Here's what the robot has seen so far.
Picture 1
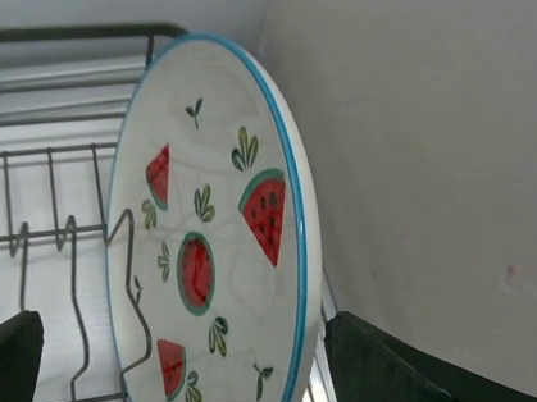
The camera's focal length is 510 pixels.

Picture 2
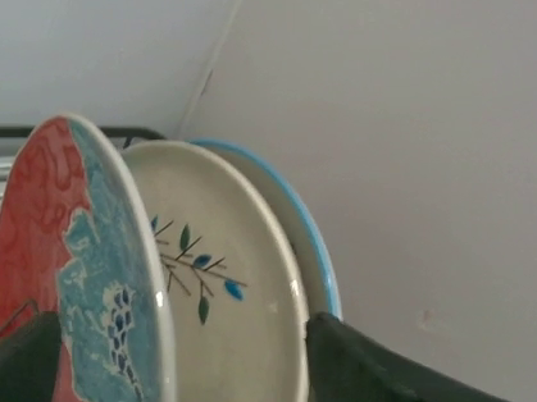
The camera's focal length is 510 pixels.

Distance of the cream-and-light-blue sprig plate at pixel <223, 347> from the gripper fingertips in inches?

approximately 3 inches

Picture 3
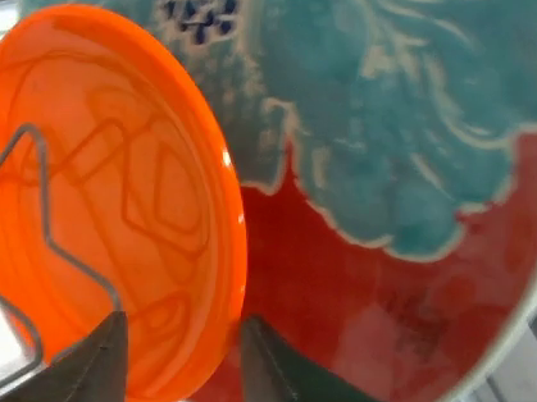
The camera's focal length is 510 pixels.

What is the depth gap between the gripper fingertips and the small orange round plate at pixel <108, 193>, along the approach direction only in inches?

approximately 2 inches

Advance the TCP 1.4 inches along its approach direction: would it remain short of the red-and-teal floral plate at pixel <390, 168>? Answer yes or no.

no

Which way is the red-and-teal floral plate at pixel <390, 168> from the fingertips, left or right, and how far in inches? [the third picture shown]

2 inches to the right

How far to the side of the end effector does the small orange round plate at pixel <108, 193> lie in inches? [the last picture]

1 inch to the left

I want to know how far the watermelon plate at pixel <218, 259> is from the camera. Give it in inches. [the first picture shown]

approximately 9 inches

